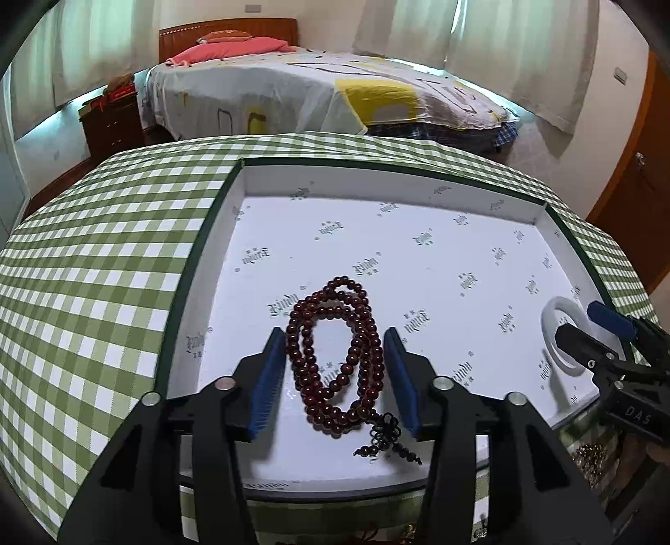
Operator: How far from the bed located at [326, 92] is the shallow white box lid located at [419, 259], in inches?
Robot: 12.8
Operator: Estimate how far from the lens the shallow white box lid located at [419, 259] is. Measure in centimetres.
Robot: 18.0
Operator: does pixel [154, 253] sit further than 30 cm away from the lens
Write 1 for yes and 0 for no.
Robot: 0
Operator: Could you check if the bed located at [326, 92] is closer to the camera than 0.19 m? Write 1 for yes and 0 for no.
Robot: 0
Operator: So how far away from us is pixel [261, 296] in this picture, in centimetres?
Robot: 14.6
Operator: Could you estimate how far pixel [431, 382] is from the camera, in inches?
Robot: 3.0
